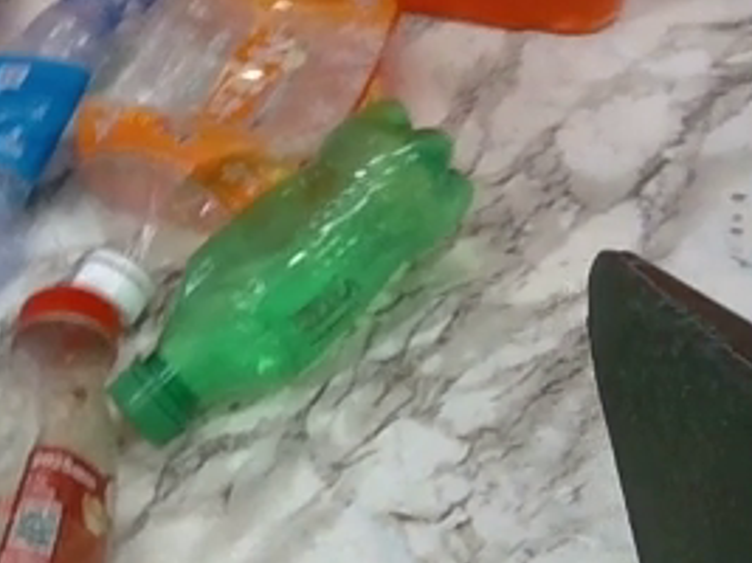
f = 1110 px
<question>If the green cap at [150, 398] drifted to the left in the image, would it gain clearance from the green bottle at [288, 277]?</question>
<answer>Yes.</answer>
<question>To tow the green cap at [150, 398] further from the centre of the photo, which side of it should the rope be tied to, left or right?</question>
<answer>Left.</answer>
<question>Which would leave less of the scene visible when the robot holds it up to its camera, the green cap at [150, 398] or the green bottle at [288, 277]?</question>
<answer>The green bottle.</answer>
<question>If only a small saucer is free to put one down on, which would fit on it less easily, the green bottle at [288, 277] or the green cap at [150, 398]?</question>
<answer>The green bottle.</answer>
<question>With a gradient filter shading the upper part of the frame, which of the green cap at [150, 398] or the green bottle at [288, 277] receives heavier shading?</question>
<answer>The green bottle.</answer>
